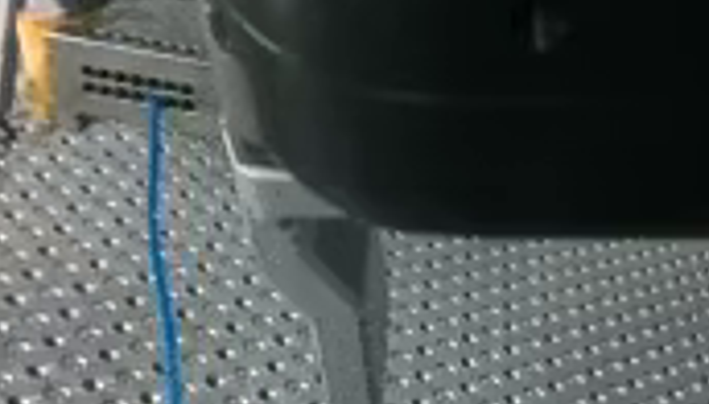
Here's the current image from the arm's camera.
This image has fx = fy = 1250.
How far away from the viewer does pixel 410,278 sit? About 23.2 inches.
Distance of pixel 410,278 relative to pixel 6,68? 8.0 inches
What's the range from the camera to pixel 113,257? It's roughly 21.4 inches from the lens.
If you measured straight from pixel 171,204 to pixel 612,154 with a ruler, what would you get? Roughly 20.5 inches in a straight line.
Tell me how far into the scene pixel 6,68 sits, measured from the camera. About 23.3 inches.
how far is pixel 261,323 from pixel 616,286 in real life Just about 8.0 inches.
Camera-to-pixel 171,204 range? The camera is 23.5 inches from pixel 171,204.
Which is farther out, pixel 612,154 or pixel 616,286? Pixel 616,286 is more distant.
